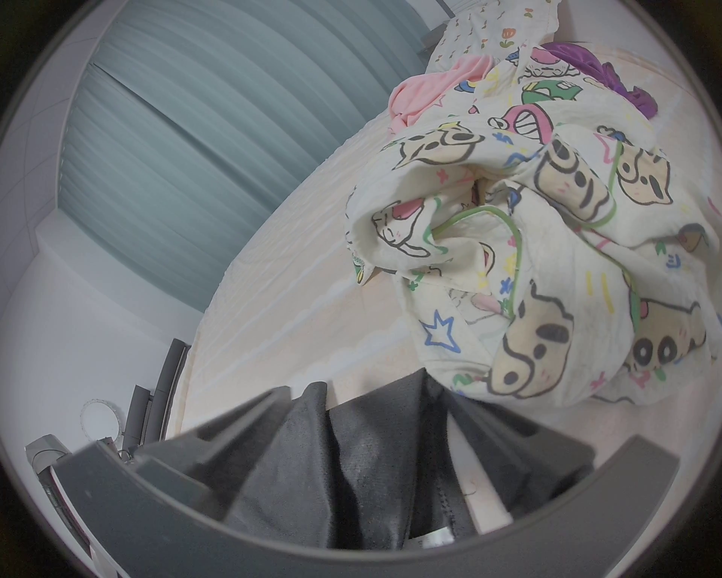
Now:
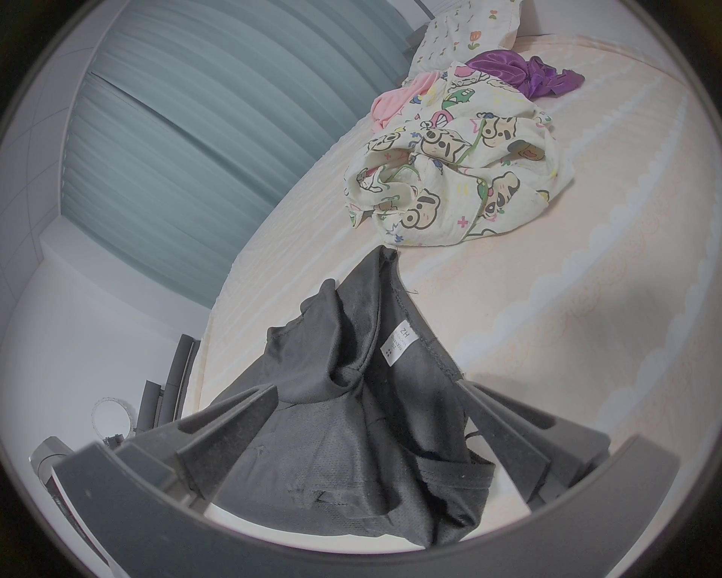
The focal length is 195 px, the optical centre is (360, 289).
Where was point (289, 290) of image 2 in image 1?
[266, 356]
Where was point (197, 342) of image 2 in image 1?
[188, 348]
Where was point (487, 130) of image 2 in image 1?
[625, 165]
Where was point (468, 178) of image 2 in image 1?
[606, 263]
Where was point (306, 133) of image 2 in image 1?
[310, 135]
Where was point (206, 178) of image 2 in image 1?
[202, 179]
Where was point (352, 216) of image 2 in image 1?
[357, 264]
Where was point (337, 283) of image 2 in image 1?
[332, 398]
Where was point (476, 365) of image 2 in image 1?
out of view
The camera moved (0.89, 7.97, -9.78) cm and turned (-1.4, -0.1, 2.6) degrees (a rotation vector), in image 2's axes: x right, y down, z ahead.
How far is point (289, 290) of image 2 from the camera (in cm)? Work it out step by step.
Match in image 1: (266, 356)
Lens distortion: too large to triangulate
Depth by eye ≈ 31.8 cm
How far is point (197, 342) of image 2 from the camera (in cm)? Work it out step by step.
Match in image 1: (188, 348)
Lens distortion: too large to triangulate
Depth by eye ≈ 178.6 cm
